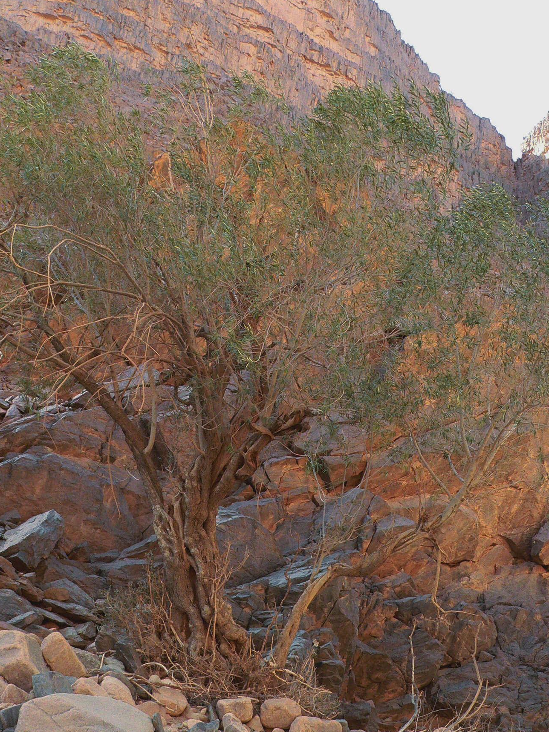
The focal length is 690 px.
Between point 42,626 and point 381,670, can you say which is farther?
point 381,670

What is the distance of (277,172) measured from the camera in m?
11.0

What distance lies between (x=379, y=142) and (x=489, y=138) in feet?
157

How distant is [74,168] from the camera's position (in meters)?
10.2

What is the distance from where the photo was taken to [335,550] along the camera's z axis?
1657 cm

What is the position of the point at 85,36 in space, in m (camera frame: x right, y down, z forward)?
(-12.42, -21.65, 46.07)

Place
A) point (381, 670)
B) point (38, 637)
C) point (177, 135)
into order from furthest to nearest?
point (381, 670) → point (177, 135) → point (38, 637)

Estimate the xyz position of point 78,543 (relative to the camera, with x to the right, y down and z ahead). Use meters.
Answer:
(-4.08, 3.70, 14.25)

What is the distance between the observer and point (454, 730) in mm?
8426

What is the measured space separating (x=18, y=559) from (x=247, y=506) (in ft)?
20.0

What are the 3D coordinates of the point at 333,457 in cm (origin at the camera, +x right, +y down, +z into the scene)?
(156, 242, 1801)

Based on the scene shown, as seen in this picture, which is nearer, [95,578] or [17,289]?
[17,289]

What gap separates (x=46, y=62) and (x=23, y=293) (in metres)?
4.21

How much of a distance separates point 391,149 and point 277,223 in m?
2.17

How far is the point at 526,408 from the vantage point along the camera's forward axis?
1084cm

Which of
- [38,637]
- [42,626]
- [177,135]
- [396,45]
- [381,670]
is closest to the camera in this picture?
[38,637]

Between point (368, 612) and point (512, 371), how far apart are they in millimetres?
7216

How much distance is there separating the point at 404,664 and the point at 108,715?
10570 mm

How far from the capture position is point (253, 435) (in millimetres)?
10105

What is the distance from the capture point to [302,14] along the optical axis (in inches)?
2526

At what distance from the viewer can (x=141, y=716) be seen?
20.6ft

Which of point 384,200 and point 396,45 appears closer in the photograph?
point 384,200

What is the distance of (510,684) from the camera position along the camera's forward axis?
1529 cm
